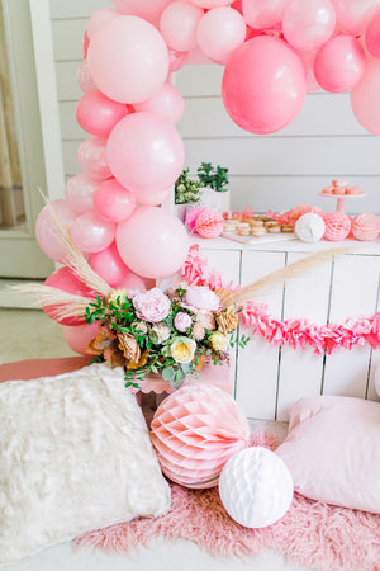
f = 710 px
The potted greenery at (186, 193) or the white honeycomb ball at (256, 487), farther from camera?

Farther: the potted greenery

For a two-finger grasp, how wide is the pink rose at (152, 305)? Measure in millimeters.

Around 104 millimeters, I'd say.

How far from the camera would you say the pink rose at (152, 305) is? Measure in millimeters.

It's about 2004 millimeters away.

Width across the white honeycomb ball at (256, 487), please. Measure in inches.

Around 7.4 inches across.

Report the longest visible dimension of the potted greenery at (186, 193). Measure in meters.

Roughly 0.177 meters at its longest.

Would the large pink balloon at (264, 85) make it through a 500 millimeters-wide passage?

Yep

